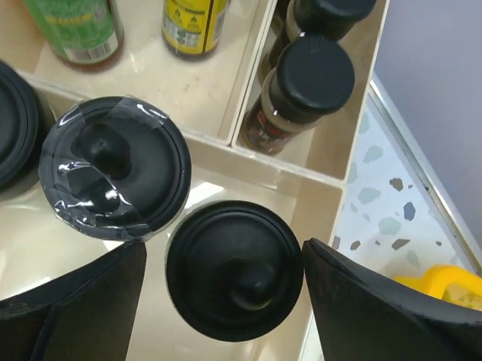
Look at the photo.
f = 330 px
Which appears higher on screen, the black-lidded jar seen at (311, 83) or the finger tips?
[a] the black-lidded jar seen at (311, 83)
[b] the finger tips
a
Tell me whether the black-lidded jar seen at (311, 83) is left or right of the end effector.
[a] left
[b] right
b
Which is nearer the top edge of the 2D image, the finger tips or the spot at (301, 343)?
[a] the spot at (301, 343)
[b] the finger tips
b
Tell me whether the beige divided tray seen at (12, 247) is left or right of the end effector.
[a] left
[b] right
a
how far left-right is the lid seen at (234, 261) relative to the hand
right 0.5 centimeters
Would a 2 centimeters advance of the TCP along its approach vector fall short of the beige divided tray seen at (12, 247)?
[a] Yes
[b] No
a
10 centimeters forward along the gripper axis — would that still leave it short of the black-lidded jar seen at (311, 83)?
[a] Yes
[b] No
b
